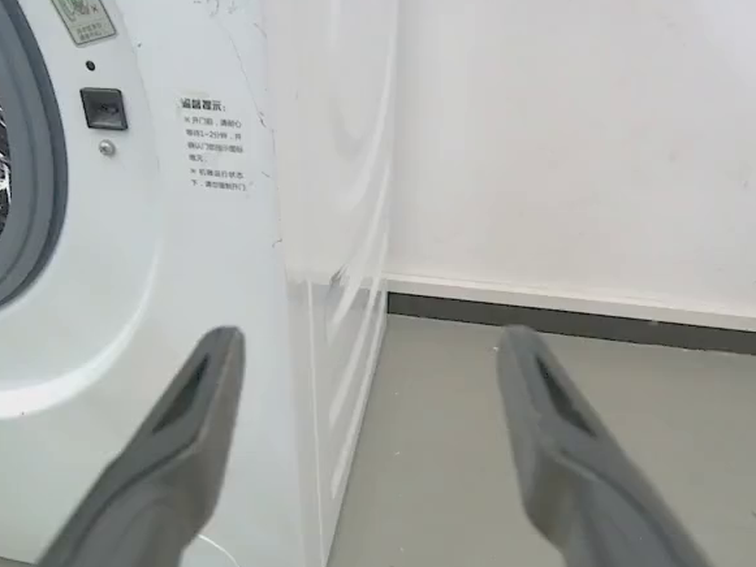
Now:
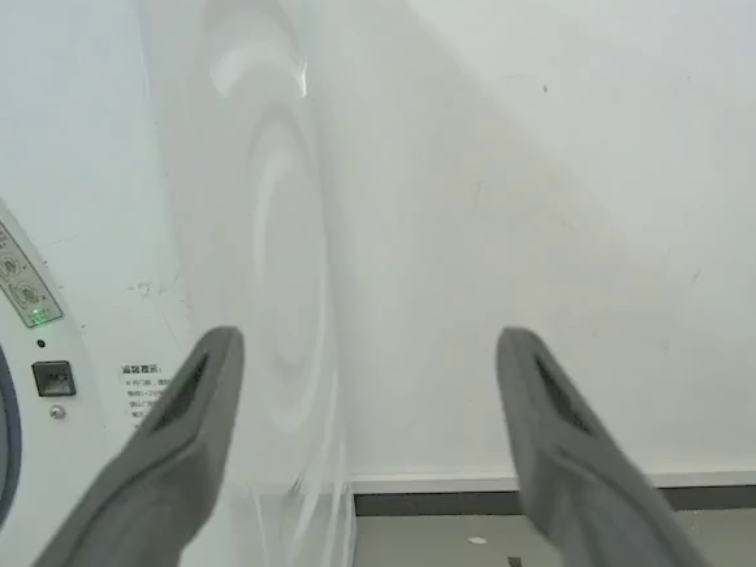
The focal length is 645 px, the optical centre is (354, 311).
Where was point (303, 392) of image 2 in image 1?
[358, 175]
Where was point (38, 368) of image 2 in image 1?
[87, 95]
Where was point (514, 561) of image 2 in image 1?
hidden
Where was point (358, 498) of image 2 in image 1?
[392, 296]
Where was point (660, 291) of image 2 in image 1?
[754, 120]
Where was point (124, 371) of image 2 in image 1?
[183, 105]
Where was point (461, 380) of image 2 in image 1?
[516, 191]
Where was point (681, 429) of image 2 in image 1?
[735, 272]
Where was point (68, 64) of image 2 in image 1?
out of view
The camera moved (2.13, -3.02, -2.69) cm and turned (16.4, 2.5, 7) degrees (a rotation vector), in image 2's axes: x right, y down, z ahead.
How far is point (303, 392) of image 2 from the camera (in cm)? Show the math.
Same point in image 1: (358, 175)
Lens distortion: small
Without the rotation = (358, 175) rotated by (-16.4, -2.5, -7) degrees = (325, 363)
Shift in y = 363 − 392 = -29 px
Pixels from centre = 363 − 311 = 52 px
Depth = (focal length × move down − pixels from centre × move ahead) ÷ shift = (645 × (-3.02) − 52 × (-2.69)) ÷ (-29) = (-1947.9 − (-139.88)) ÷ (-29) = -1808.02 ÷ (-29) = 62.3 cm
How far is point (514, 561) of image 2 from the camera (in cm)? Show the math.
Same point in image 1: hidden, so can't triangulate
Depth ≈ 86.5 cm
